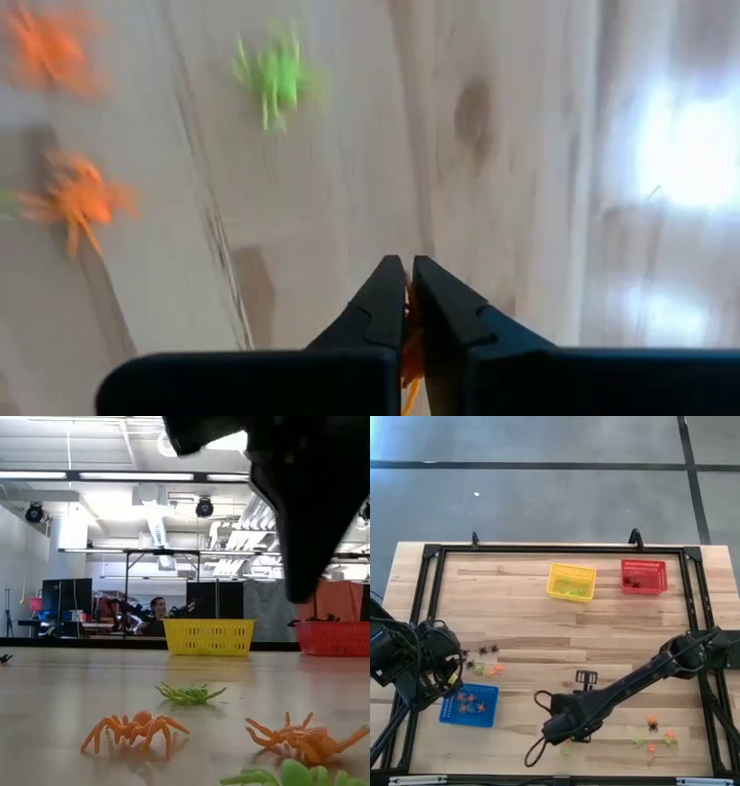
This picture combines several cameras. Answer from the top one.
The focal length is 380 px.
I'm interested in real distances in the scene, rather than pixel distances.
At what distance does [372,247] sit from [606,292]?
14.9 centimetres

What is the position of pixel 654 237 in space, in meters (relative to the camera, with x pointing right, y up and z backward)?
(0.163, -0.017, -0.219)

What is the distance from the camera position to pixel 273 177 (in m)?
0.149

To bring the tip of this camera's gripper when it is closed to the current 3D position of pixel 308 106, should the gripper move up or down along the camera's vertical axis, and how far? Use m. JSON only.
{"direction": "up", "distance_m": 0.058}

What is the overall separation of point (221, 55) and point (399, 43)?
0.067 meters

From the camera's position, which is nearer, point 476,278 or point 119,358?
point 119,358

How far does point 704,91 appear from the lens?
0.200 m

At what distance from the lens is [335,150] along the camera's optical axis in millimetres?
153

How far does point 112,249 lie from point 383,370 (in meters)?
0.145

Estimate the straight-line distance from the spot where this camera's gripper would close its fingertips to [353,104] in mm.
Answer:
76

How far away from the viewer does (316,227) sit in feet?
0.524

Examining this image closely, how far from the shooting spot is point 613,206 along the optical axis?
0.667ft

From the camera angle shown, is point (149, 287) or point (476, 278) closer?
point (149, 287)

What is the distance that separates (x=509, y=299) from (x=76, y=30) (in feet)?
0.702

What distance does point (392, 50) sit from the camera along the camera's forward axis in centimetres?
14.9

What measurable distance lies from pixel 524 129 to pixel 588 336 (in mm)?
138

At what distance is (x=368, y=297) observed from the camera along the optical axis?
78mm

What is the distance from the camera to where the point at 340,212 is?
0.161 metres

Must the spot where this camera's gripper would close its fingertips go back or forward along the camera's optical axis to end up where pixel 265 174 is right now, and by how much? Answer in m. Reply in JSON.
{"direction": "forward", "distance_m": 0.039}

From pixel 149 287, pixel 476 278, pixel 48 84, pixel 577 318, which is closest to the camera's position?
pixel 48 84

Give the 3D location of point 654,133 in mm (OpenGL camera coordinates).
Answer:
(147, 40, -198)

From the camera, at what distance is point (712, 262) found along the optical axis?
9.42 inches

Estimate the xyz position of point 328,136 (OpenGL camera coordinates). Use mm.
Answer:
(-19, 29, -151)

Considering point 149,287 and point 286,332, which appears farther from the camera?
point 286,332

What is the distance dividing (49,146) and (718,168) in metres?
0.324

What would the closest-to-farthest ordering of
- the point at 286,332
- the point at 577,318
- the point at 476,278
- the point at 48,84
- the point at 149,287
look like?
the point at 48,84 → the point at 149,287 → the point at 286,332 → the point at 476,278 → the point at 577,318

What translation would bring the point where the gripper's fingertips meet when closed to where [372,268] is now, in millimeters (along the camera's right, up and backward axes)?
(-13, -9, -63)
